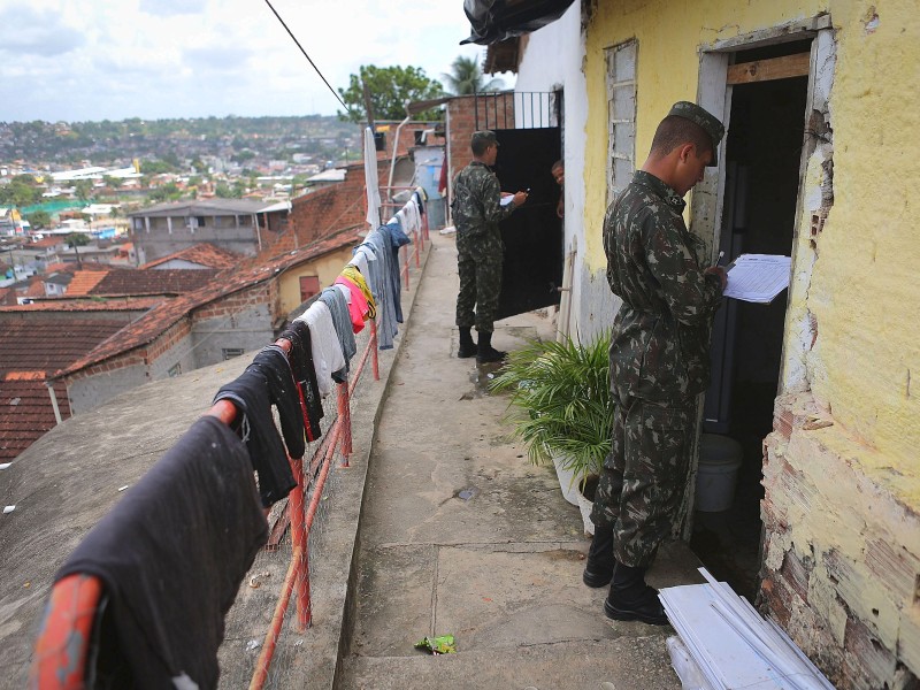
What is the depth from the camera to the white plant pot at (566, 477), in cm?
400.4
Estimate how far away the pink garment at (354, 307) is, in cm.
368.9
